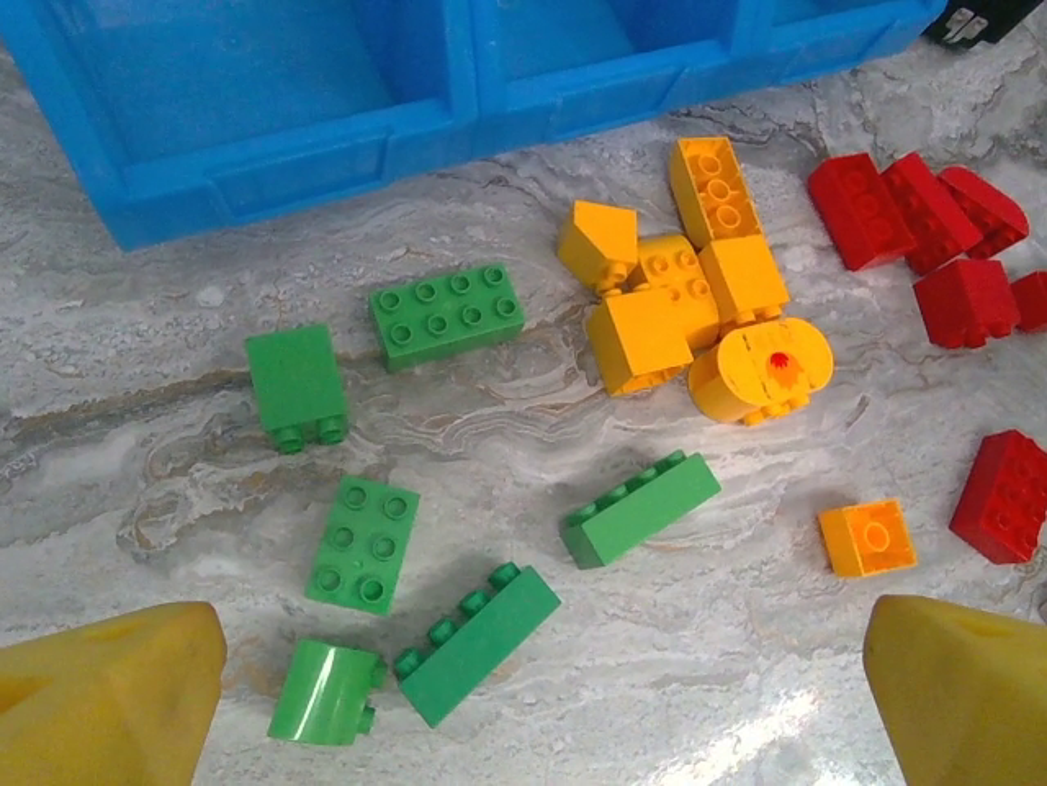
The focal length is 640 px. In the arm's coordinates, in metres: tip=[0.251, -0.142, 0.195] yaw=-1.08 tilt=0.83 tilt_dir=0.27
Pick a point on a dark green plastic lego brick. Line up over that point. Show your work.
Dark green plastic lego brick: pixel (437, 678)
Spot straight below the gripper: (443, 635)
Error right in the image ≈ -0.002 m
Error up in the image ≈ -0.015 m
Image right, in the arm's axes = (cos(yaw), sin(yaw)) = (cos(-1.08), sin(-1.08)) = (0.471, -0.882)
Image up, in the arm's axes = (-sin(yaw), cos(yaw)) = (0.882, 0.471)
Move = error right * image right + error up * image up = -0.002 * (0.471, -0.882) + (-0.015) * (0.882, 0.471) = (-0.014, -0.005) m
Goal = tip + move = (0.251, -0.142) + (-0.014, -0.005) = (0.237, -0.147) m
Length of the move = sqrt((-0.014)^2 + (-0.005)^2) = 0.015 m
Lined up before the move (within 0.02 m)? 0.015 < 0.02, so yes
